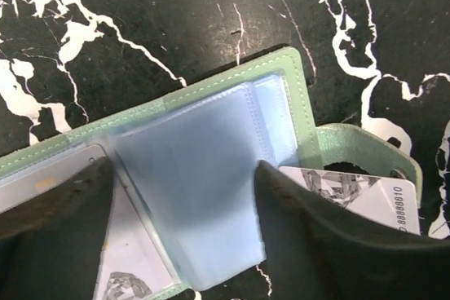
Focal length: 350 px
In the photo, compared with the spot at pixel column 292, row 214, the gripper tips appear higher.
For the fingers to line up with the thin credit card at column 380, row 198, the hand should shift 7.6 centimetres to the right.
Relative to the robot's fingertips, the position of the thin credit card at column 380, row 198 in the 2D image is lower.
